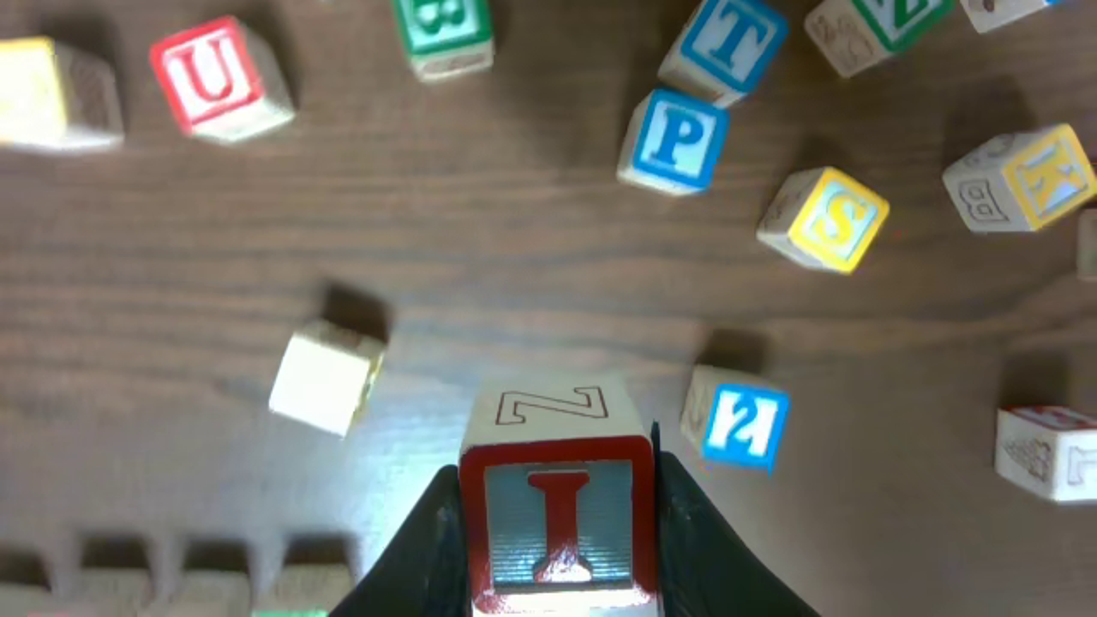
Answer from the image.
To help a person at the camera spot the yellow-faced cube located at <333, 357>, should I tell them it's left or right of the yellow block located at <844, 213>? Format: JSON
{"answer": "left"}
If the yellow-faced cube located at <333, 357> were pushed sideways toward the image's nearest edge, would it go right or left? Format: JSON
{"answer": "left"}
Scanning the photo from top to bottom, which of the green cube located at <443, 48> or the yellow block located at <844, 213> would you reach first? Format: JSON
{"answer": "the green cube"}
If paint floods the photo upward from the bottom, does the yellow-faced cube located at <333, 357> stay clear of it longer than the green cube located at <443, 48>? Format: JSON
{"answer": "no"}
